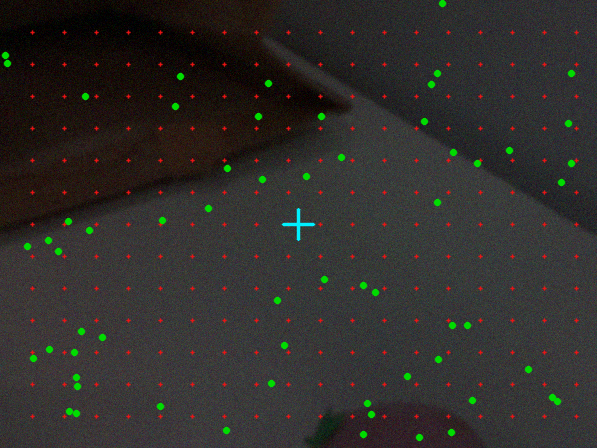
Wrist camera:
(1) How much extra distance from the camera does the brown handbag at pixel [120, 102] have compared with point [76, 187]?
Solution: 6.8 centimeters.
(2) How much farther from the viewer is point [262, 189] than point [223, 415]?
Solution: 10.9 centimeters.
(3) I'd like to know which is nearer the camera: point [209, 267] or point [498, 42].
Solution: Point [209, 267].
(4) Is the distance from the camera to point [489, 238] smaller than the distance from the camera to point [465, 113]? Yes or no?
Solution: Yes.
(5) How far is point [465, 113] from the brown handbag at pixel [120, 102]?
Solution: 23.5 centimeters.
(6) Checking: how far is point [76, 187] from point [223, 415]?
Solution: 14.8 centimeters.
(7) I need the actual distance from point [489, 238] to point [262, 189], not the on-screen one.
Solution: 13.4 centimeters.
